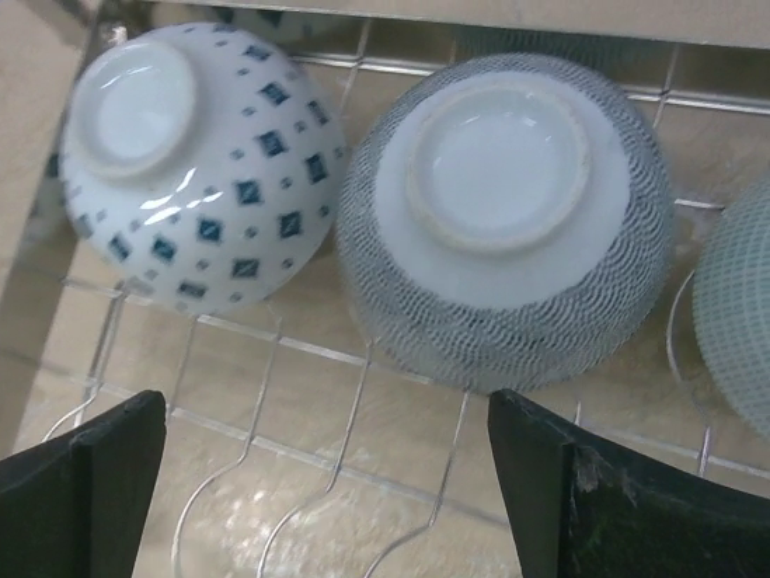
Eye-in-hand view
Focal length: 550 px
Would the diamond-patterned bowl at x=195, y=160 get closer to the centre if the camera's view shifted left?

Yes

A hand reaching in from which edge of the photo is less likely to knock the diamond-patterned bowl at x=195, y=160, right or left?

Right

